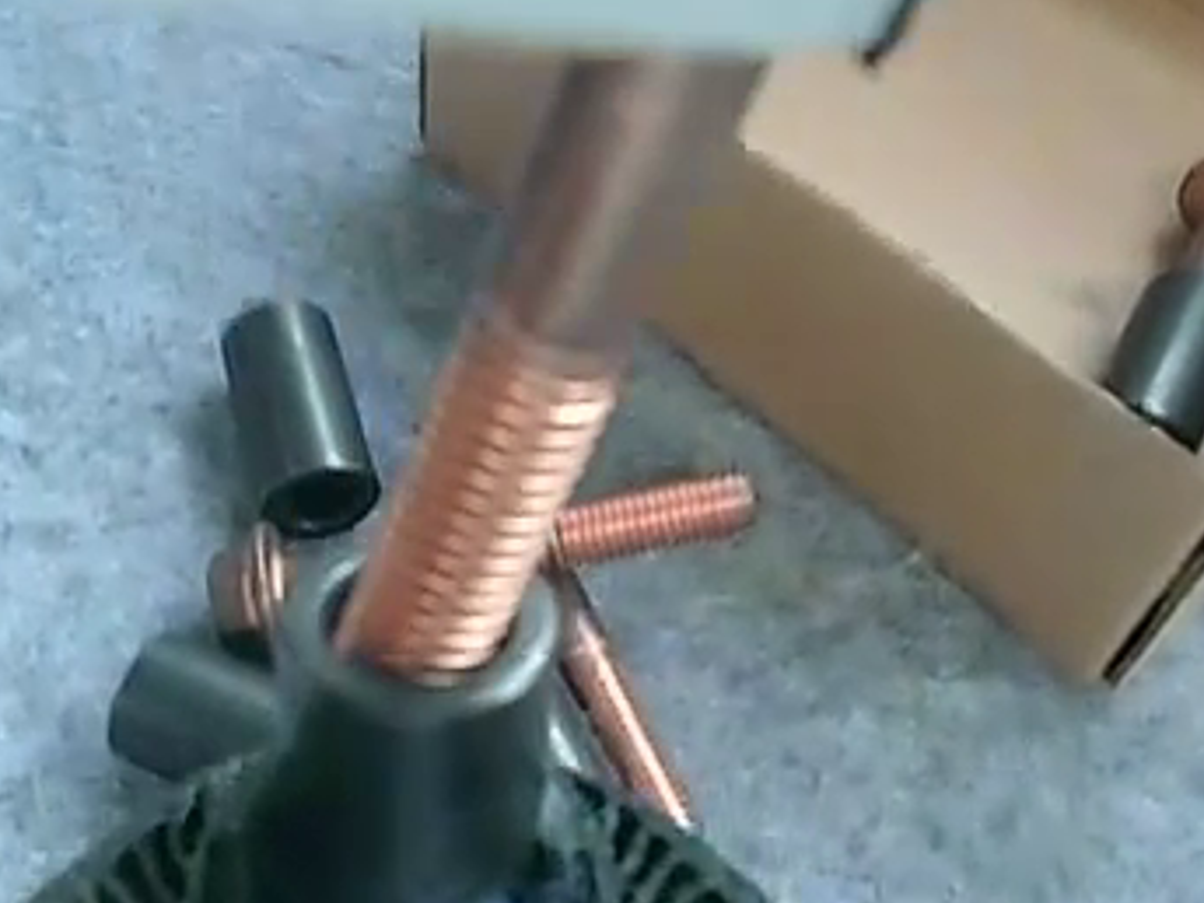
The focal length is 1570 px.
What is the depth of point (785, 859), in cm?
20.5
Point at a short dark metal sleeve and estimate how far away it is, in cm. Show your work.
Pixel: (299, 432)
Edge pixels: (235, 436), (353, 402)
Size in the image = sqrt((353 - 235)^2 + (436 - 402)^2) = 123 px
Actual size: about 1.8 cm
Distance from the camera = focal length * actual size / size in the image = 1570 * 1.8 / 123 = 23.0 cm
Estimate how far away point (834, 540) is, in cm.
23.6
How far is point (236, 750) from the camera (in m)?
0.20
